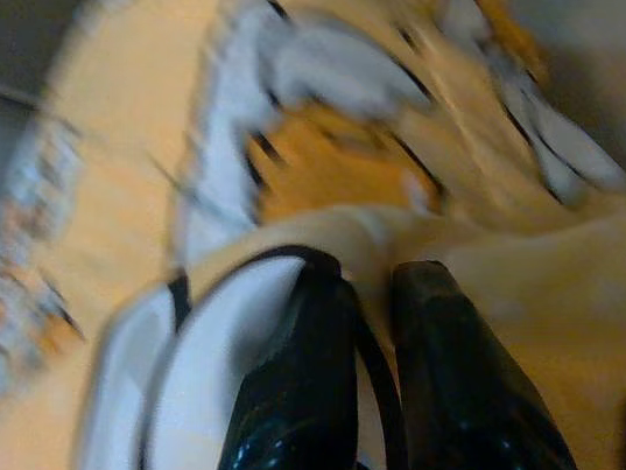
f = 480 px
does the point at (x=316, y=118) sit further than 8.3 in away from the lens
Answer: yes
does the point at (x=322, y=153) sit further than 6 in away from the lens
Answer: yes
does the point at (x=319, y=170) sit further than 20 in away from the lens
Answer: no
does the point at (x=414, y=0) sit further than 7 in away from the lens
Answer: yes
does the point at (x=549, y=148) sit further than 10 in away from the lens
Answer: yes
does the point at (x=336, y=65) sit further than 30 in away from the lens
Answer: no
